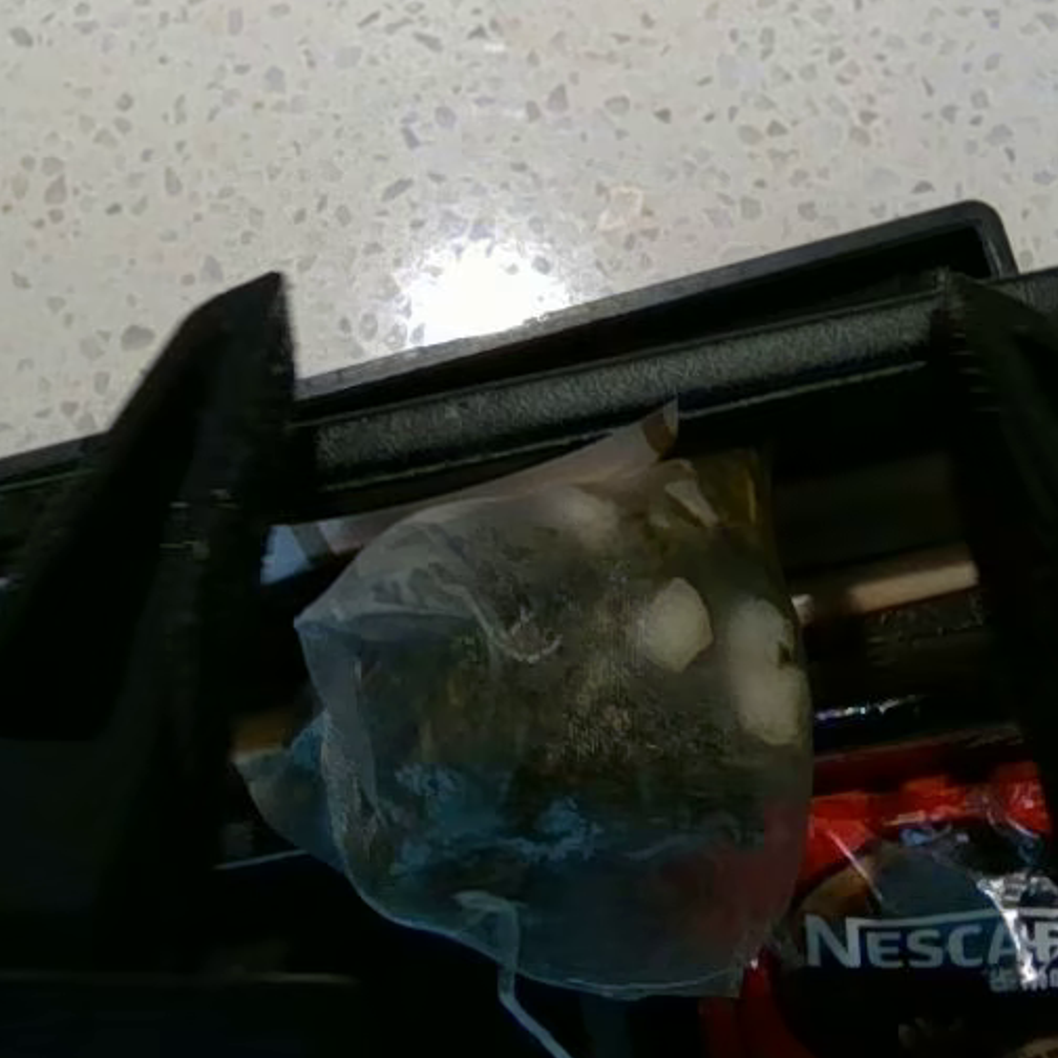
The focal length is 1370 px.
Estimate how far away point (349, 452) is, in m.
0.128
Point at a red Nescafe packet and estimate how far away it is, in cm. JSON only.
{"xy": [937, 920], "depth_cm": 15.6}
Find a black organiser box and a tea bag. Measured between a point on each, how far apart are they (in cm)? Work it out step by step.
Black organiser box: at (620, 395), depth ≈ 12.8 cm
Tea bag: at (557, 733), depth ≈ 11.4 cm
Gap in the image plane ≈ 2.9 cm
Depth gap = 12.8 - 11.4 = 1.4 cm
Distance = √(gap in the image plane² + depth gap²) = √(2.9² + 1.4²) = 3.2 cm
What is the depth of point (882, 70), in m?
0.238
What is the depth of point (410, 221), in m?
0.235
